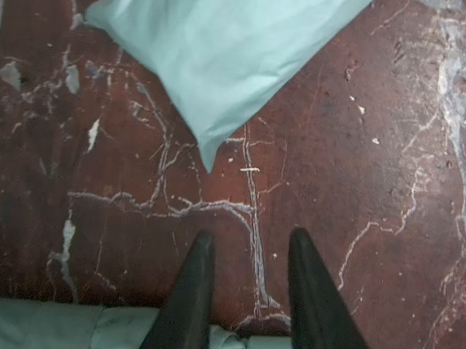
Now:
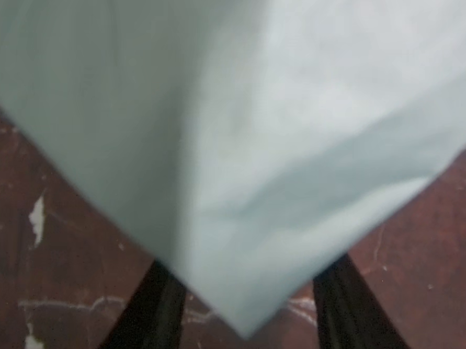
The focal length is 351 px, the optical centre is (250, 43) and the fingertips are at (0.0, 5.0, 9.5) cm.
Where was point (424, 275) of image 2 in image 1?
[311, 191]
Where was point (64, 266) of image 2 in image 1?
[101, 167]
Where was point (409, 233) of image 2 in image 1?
[300, 160]
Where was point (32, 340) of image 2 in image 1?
[69, 223]
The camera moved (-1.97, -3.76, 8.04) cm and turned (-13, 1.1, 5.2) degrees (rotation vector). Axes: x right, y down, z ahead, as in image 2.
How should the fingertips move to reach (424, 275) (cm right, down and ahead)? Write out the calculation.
Match in image 1: (311, 191)
Lens distortion: small
With the camera's turn undone = (311, 191) rotated by (13, -1.1, -5.2) degrees = (309, 99)
Shift in y = 99 − 275 = -176 px
Pixels from centre = 99 − 43 = 56 px
Depth = (focal length × move down − pixels from centre × move ahead) / shift = (351 × (-3.76) − 56 × 8.04) / (-176) = (-1319.76 − 450.24) / (-176) = -1770 / (-176) = 10.1 cm
Right of the camera ≈ 5.0 cm
Down from the camera ≈ 6.2 cm
From the fingertips = (right, down, depth) − fingertips = (5.0, 6.2, 10.1) − (0.0, 5.0, 9.5) = (5.0, 1.2, 0.6) cm
If I closed now, would that point be between the fingertips? maybe
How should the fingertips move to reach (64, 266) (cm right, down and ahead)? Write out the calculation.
Match in image 1: (101, 167)
Lens distortion: small
With the camera's turn undone = (101, 167) rotated by (13, -1.1, -5.2) degrees = (109, 96)
Shift in y = 96 − 266 = -170 px
Pixels from centre = 96 − 43 = 53 px
Depth = (focal length × move down − pixels from centre × move ahead) / shift = (351 × (-3.76) − 53 × 8.04) / (-170) = (-1319.76 − 426.12) / (-170) = -1745.88 / (-170) = 10.3 cm
Right of the camera ≈ -5.5 cm
Down from the camera ≈ 6.1 cm
From the fingertips = (right, down, depth) − fingertips = (-5.5, 6.1, 10.3) − (0.0, 5.0, 9.5) = (-5.5, 1.1, 0.8) cm
If I closed now, would that point be between the fingertips? no
